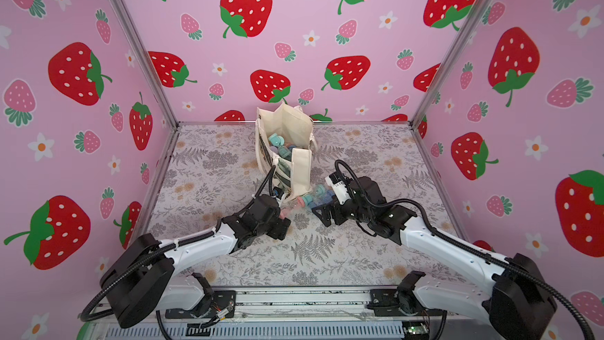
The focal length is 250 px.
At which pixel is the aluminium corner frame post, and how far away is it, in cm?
(476, 14), 85.4 cm
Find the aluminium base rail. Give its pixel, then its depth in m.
(261, 314), 0.743 m
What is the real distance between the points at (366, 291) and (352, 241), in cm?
15.2
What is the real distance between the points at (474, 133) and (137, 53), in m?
1.255
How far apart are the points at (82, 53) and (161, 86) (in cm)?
39.2
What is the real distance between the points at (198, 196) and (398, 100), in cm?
98.1
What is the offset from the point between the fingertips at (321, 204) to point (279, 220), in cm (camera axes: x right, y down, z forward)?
-13.6, 3.7, -6.0
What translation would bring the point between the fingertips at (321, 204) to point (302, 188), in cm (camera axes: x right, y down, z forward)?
-4.9, -2.5, 16.2
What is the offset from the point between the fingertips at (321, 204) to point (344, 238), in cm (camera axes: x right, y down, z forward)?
9.0, 13.5, 6.2
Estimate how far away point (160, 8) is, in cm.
85.3
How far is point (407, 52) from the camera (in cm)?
100.1
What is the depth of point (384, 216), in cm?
60.7
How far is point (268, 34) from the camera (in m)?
0.938
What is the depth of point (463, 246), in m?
0.478
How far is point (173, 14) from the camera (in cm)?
88.2
